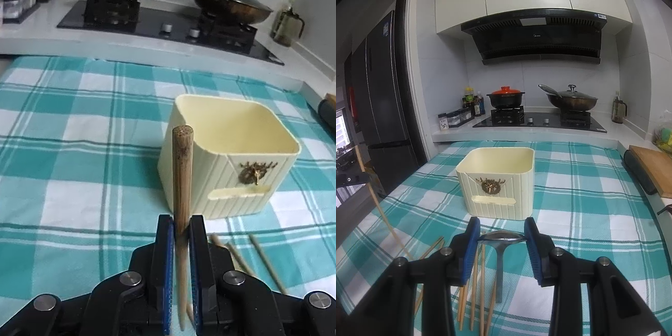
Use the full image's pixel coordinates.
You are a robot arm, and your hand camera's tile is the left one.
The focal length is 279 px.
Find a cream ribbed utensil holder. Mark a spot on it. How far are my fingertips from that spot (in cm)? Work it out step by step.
Where the fingertips would meet: pixel (177, 225), depth ≈ 13.1 cm
Cream ribbed utensil holder: pixel (228, 166), depth ≈ 30.8 cm
Forward = object depth - fingertip depth = 30.8 - 13.1 = 17.7 cm
Right of the fingertips ≈ 5.6 cm
Down from the fingertips ≈ -2.0 cm
Distance = sqrt(forward^2 + right^2 + down^2) = sqrt(17.7^2 + 5.6^2 + (-2.0)^2) = 18.7 cm
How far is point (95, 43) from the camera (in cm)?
63.6
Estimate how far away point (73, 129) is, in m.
0.45
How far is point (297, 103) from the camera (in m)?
0.79
